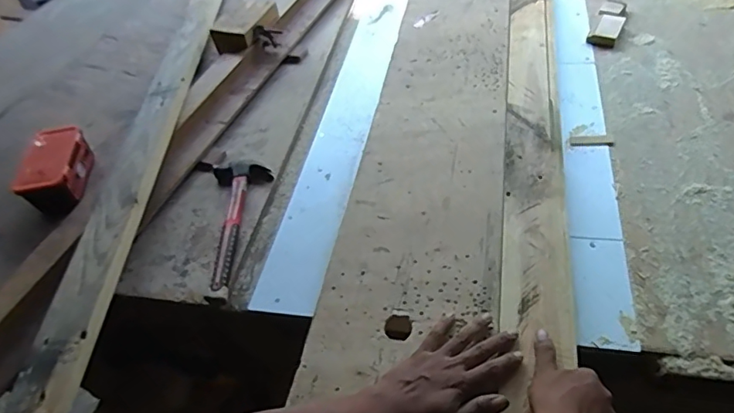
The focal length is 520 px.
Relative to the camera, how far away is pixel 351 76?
1.071 meters

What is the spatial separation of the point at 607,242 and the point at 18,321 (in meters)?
0.814

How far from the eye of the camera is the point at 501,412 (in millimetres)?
547

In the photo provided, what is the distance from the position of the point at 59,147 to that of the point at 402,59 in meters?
0.645

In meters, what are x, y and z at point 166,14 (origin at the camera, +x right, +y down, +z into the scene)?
(-0.488, -0.469, 1.254)

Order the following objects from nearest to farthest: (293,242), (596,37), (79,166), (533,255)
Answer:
(533,255) → (293,242) → (79,166) → (596,37)

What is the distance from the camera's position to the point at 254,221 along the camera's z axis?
2.719ft

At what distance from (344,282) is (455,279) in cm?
14.8

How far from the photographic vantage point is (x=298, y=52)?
44.28 inches

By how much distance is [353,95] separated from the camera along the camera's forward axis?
3.344 feet

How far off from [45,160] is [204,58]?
1.263ft

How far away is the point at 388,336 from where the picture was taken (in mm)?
639

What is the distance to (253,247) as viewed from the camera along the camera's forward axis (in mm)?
801

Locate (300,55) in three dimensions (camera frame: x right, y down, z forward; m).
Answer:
(-0.144, -0.329, 1.121)

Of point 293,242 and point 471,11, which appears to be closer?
point 293,242

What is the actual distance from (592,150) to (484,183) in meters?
0.199

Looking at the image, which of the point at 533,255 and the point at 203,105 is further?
the point at 203,105

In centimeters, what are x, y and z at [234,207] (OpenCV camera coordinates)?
(-21.1, 0.1, 82.8)

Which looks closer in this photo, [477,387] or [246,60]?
[477,387]

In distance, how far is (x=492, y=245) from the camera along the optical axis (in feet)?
2.308

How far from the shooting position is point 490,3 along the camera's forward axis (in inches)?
44.61

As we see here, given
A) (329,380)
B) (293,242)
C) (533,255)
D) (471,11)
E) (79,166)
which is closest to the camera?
(329,380)

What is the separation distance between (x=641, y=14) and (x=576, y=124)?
39.6cm
